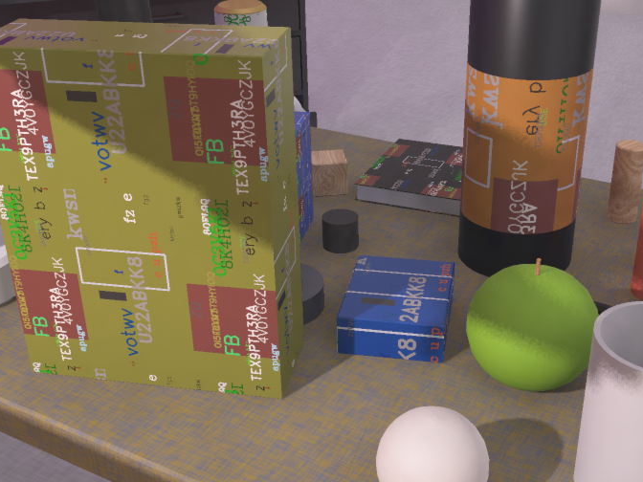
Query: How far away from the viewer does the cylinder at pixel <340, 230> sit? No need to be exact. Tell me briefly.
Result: Approximately 70 cm.
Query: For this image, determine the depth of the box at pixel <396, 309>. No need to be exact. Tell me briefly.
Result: It's 58 cm away.
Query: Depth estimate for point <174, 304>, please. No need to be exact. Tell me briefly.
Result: 53 cm.
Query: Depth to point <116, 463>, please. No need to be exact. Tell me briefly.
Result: I'd estimate 52 cm.
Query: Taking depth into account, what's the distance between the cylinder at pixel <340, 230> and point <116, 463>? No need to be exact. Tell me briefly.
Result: Close to 27 cm.
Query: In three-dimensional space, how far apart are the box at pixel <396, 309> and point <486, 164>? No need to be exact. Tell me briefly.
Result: I'd say 13 cm.
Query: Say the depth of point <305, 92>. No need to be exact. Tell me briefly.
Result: Roughly 249 cm.
